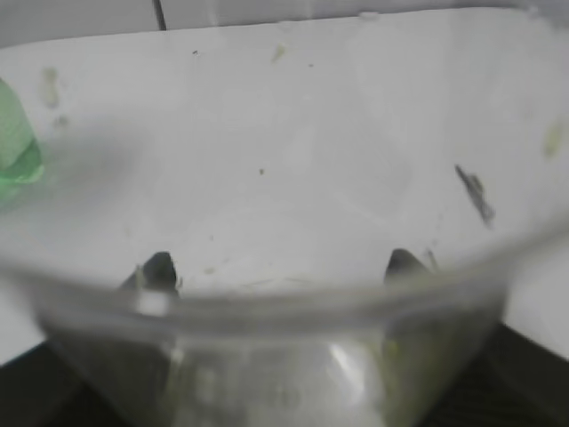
From where the camera stands, is the surface at (522, 385) or the surface at (121, 119) closer?
1. the surface at (522, 385)
2. the surface at (121, 119)
1. the surface at (522, 385)
I want the depth gap: how far behind the surface at (501, 399) is the surface at (95, 55)?
1. 202mm
2. 333mm
1. 202mm
depth of the surface at (281, 270)
1. 86mm
2. 138mm
3. 54mm
2. 138mm
The surface at (187, 325) or the surface at (130, 94): which one is nearer the camera?
1. the surface at (187, 325)
2. the surface at (130, 94)
1. the surface at (187, 325)
